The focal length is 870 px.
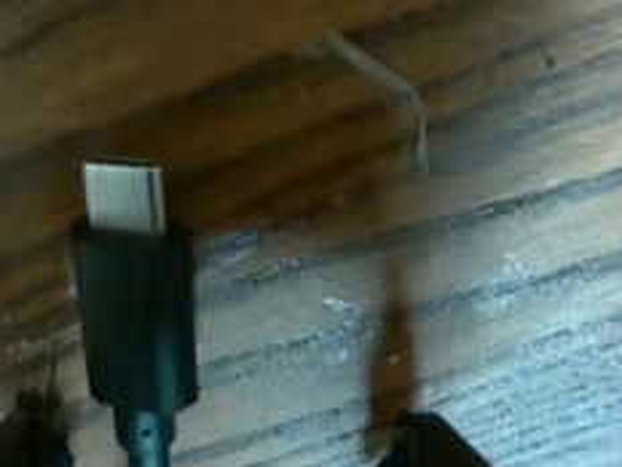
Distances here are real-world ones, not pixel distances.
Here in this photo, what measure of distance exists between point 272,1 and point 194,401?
0.04 meters

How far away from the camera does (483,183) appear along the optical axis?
0.09m

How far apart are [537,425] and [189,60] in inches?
2.31

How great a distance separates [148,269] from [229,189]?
0.038ft

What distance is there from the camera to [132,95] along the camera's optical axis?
0.08 m

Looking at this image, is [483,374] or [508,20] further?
[483,374]

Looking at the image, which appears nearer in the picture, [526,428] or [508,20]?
[508,20]

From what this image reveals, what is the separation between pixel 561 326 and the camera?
0.10 metres

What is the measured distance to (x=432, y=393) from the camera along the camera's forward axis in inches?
4.06

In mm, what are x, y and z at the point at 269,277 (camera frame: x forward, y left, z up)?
(95, 5, -5)

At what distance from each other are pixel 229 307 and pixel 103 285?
0.01m

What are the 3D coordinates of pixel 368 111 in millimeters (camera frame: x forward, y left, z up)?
(86, -6, 12)

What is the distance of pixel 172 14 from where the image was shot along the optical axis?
0.08 m

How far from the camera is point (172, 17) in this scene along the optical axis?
0.08 meters

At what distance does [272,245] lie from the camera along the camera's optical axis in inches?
3.66

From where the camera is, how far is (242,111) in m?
0.09

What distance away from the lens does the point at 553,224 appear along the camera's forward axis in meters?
0.09

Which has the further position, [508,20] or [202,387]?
[202,387]

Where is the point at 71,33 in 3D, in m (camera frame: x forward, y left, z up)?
(0.081, 0.023, 0.019)
